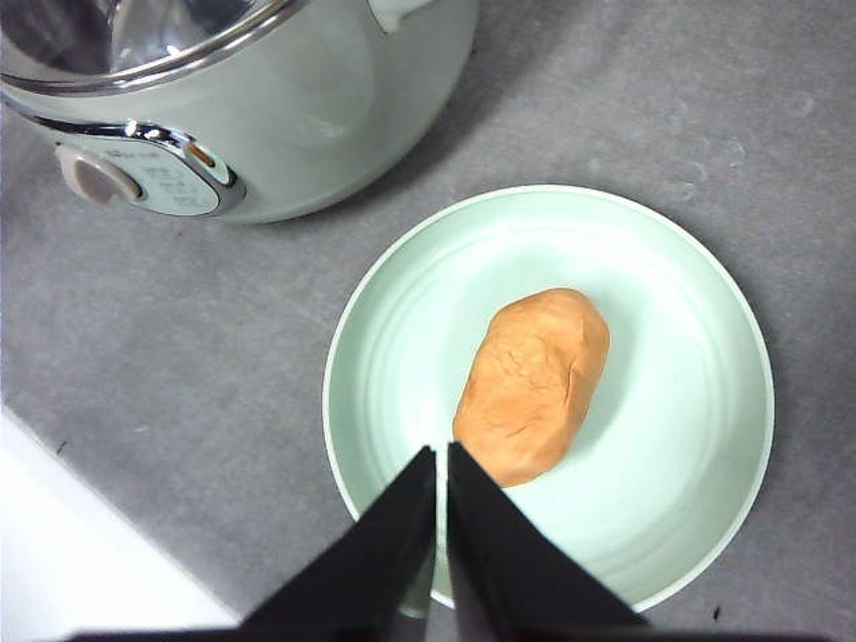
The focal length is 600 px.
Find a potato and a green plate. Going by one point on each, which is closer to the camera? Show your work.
Potato: at (539, 360), depth ~ 24.3 cm
Green plate: at (656, 484), depth ~ 27.0 cm
Comparison: 24.3 < 27.0
Closer: potato
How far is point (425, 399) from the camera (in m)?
0.307
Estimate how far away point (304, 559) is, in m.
0.302
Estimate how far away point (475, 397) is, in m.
0.247
